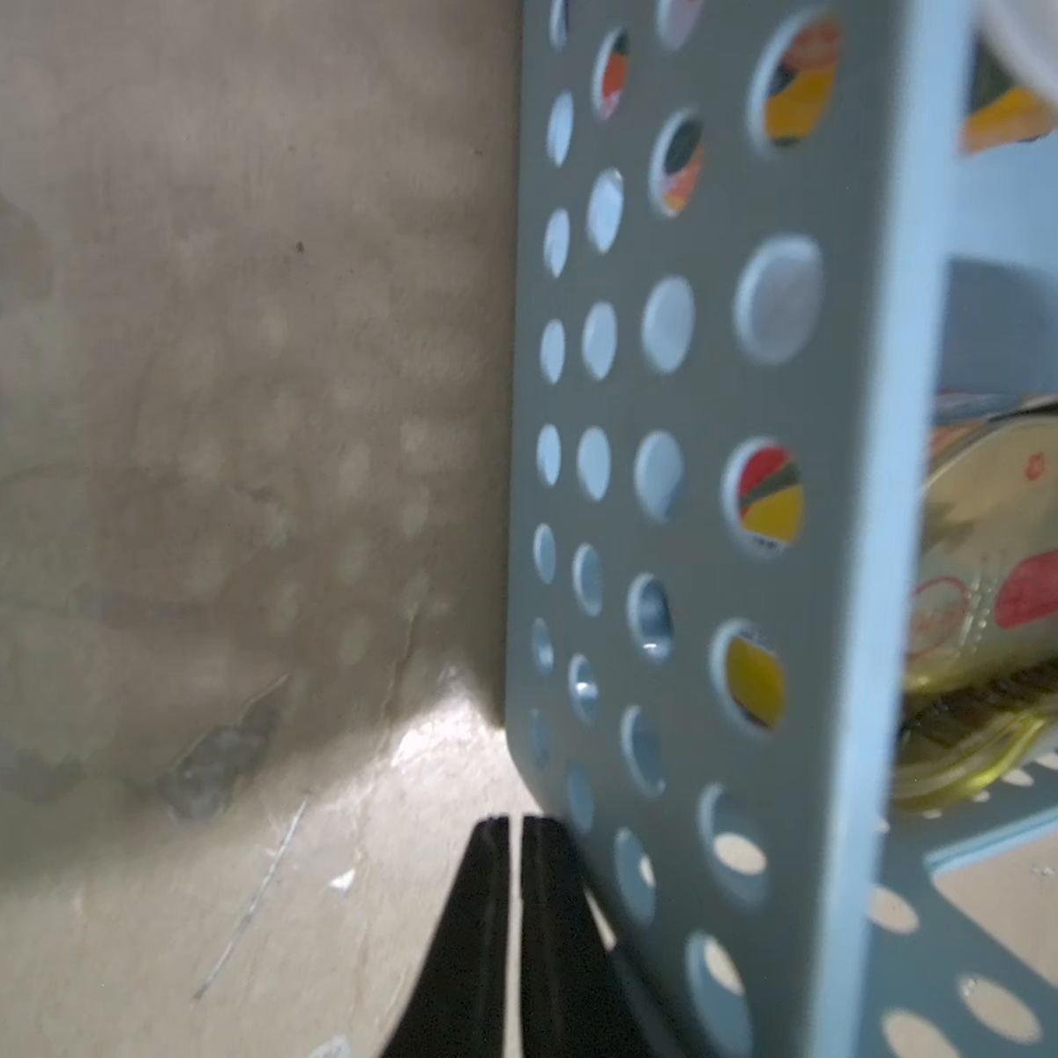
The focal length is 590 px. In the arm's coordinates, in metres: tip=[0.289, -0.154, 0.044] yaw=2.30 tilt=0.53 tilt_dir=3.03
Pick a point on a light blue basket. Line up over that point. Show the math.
Light blue basket: at (1034, 251)
Going straight down, the gripper lands at: (474, 762)
Error right in the image ≈ 0.159 m
Error up in the image ≈ 0.109 m
Image right, in the arm's axes = (cos(yaw), sin(yaw)) = (cos(2.30), sin(2.30)) = (-0.666, 0.746)
Image up, in the arm's axes = (-sin(yaw), cos(yaw)) = (-0.746, -0.666)
Move = error right × image right + error up × image up = 0.159 × (-0.666, 0.746) + 0.109 × (-0.746, -0.666) = (-0.187, 0.046) m
Target = tip + move = (0.289, -0.154) + (-0.187, 0.046) = (0.102, -0.108) m
Length of the move = √((-0.187)² + 0.046²) = 0.193 m
Lined up already (within 0.02 m)? 0.193 ≥ 0.02, so no
